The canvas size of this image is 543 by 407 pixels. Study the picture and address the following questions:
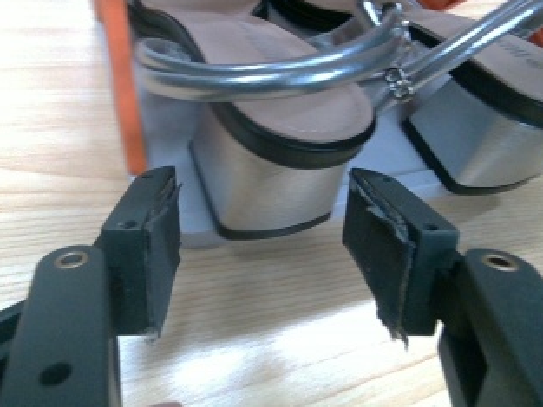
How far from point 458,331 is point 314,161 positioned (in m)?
0.056

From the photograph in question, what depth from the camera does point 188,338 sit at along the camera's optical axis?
0.130 meters

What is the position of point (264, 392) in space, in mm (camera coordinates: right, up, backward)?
(-3, -64, -127)

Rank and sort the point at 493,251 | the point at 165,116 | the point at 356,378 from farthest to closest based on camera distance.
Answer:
the point at 165,116 > the point at 356,378 > the point at 493,251

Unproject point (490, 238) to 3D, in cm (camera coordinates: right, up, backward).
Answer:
(10.6, -1.7, -19.2)

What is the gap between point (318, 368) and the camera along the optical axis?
0.446 feet

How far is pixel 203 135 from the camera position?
0.135 meters

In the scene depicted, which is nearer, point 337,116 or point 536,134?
point 337,116

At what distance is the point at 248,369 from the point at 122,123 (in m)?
0.101

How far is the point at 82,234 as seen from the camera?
5.51 inches

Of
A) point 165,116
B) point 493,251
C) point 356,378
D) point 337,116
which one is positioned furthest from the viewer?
point 165,116

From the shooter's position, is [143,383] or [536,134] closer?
[143,383]

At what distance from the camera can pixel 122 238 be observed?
7.5 cm

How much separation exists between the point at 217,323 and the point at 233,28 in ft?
0.364

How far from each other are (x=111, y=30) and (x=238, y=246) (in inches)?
3.68

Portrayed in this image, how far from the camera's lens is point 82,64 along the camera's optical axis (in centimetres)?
19.1

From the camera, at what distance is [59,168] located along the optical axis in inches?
6.02

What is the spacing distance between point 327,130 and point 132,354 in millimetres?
96

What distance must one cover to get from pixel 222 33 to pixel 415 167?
114 mm

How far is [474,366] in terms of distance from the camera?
7.1 centimetres

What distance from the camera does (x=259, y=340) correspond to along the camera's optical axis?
0.136 metres

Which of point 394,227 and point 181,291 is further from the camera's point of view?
point 181,291

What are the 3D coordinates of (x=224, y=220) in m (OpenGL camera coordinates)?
(-0.018, -0.006, -0.139)
